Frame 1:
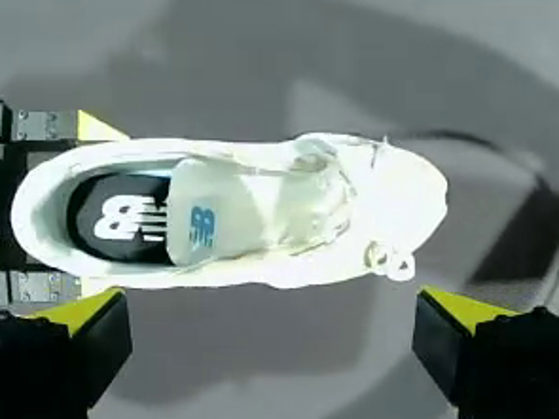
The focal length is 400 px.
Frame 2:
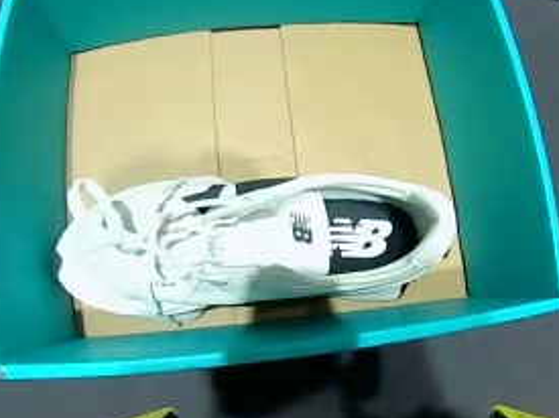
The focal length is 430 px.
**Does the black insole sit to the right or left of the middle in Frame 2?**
Right

